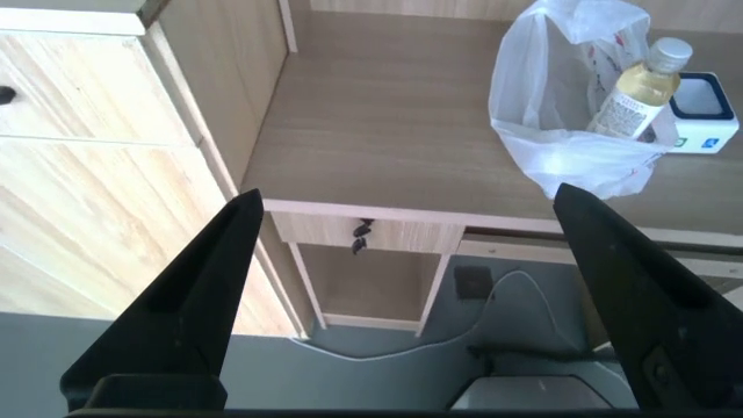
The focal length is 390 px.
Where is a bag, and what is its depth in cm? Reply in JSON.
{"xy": [574, 40], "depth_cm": 58.1}
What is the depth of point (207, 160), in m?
0.436
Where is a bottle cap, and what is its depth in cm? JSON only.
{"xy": [669, 56], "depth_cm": 41.2}
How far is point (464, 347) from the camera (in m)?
1.085
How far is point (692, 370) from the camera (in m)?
0.075
